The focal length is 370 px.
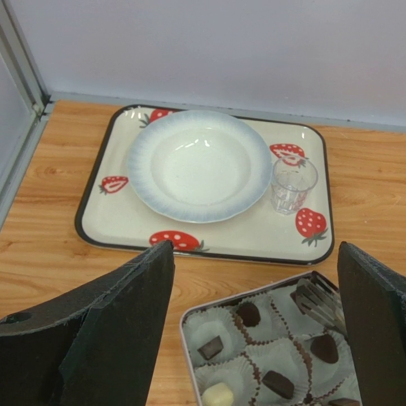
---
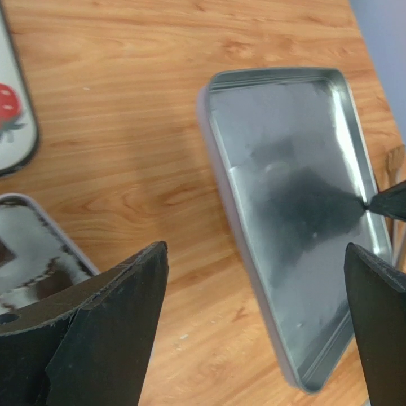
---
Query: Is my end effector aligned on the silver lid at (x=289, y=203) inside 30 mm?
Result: No
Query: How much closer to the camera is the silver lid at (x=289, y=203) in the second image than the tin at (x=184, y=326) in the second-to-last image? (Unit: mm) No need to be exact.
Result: 165 mm
